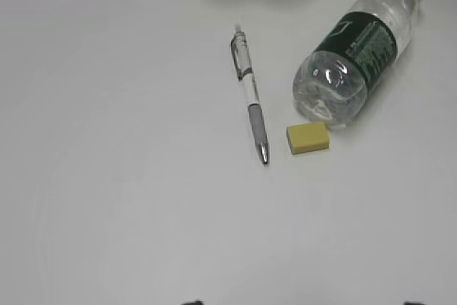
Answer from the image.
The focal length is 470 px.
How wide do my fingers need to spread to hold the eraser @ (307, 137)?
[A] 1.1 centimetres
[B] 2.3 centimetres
B
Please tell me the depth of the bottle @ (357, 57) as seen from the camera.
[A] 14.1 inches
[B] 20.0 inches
A
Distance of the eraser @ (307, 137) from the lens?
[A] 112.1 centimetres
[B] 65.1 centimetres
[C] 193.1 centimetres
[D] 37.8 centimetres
D
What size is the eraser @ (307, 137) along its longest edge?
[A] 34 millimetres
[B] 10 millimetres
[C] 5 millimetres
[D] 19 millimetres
A
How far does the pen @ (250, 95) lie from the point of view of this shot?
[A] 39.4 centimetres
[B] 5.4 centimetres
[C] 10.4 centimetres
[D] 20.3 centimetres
A
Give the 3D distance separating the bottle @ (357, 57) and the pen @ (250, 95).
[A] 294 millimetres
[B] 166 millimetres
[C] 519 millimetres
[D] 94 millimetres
D
